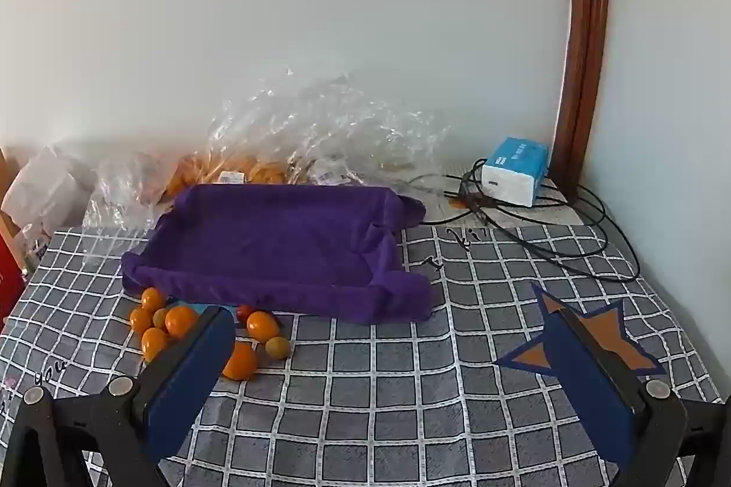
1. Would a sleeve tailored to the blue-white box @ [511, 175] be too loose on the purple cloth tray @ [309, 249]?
No.
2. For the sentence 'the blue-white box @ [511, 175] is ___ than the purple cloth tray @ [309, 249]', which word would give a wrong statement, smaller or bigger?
Bigger.
